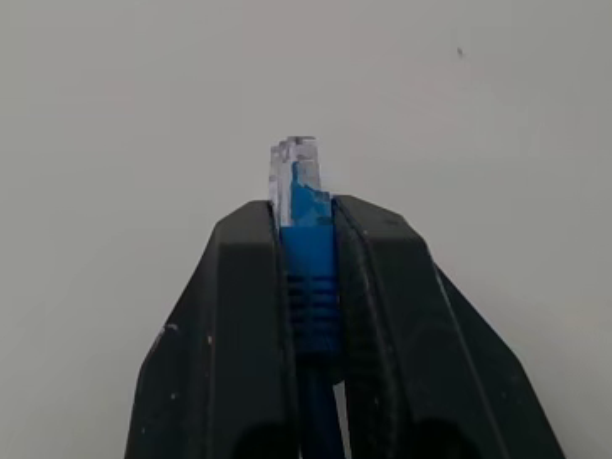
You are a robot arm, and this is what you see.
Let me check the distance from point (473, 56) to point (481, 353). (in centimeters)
Roughly 10.4 centimeters.
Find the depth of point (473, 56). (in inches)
Roughly 6.1 inches from the viewpoint.
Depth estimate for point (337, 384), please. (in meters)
0.087 meters from the camera.
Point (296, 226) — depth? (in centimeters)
About 9.2 centimeters.
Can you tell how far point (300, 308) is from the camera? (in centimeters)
About 8.4 centimeters.
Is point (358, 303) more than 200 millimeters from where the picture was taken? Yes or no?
No
